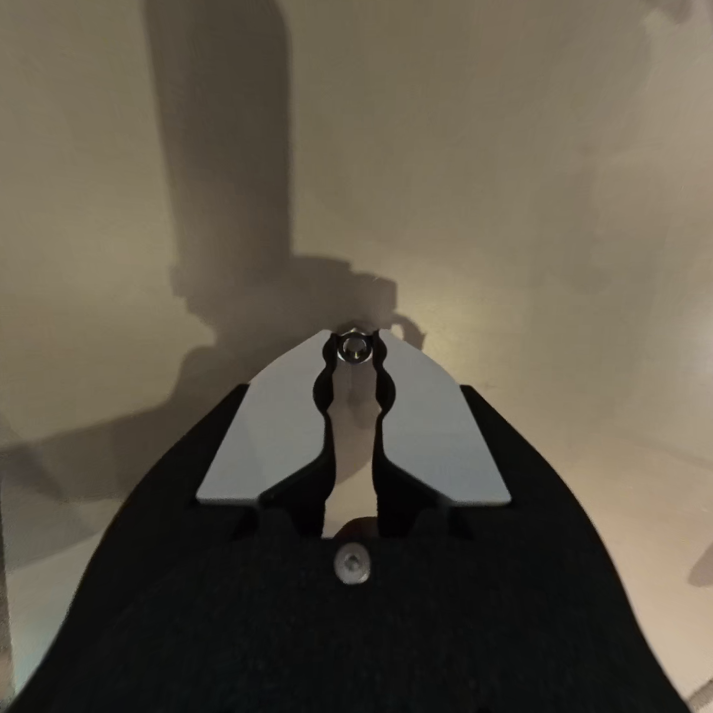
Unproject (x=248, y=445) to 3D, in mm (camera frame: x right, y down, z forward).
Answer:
(-27, 22, 74)

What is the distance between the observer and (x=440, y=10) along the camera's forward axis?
110 millimetres

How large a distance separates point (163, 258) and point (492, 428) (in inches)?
6.00

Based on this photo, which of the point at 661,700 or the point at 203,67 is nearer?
the point at 661,700

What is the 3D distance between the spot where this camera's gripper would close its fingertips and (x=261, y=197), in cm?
7.4

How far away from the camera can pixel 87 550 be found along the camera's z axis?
7.83 inches

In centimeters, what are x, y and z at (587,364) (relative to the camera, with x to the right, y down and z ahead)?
(12.5, 0.4, 16.2)

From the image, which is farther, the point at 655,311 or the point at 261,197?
the point at 655,311

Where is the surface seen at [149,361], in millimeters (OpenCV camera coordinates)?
(-107, 2, 155)

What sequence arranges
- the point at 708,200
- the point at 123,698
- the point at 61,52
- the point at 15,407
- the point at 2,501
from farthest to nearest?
1. the point at 2,501
2. the point at 15,407
3. the point at 708,200
4. the point at 61,52
5. the point at 123,698

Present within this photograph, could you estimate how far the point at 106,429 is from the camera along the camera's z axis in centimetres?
16.8

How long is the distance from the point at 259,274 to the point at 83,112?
0.287ft

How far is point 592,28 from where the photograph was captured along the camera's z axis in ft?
0.368

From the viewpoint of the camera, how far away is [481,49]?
114mm

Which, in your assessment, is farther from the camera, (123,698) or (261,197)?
(261,197)

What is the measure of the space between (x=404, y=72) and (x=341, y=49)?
0.082ft

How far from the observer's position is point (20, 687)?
0.247m

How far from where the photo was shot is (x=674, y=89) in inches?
4.70

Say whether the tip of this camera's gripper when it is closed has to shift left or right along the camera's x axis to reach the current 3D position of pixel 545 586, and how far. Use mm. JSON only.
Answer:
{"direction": "right", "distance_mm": 31}

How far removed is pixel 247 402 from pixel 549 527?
0.077 meters

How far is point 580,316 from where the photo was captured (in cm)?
15.2

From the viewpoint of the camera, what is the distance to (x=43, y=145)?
0.121 meters

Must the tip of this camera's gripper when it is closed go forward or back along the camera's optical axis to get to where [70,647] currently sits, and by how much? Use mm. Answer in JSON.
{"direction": "back", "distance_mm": 100}

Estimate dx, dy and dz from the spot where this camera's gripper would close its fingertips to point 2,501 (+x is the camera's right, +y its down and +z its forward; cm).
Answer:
(-21.7, 9.9, 4.0)

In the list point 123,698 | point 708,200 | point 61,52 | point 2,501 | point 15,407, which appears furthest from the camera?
point 2,501

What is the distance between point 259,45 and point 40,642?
1.350ft

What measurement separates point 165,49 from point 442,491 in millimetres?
176
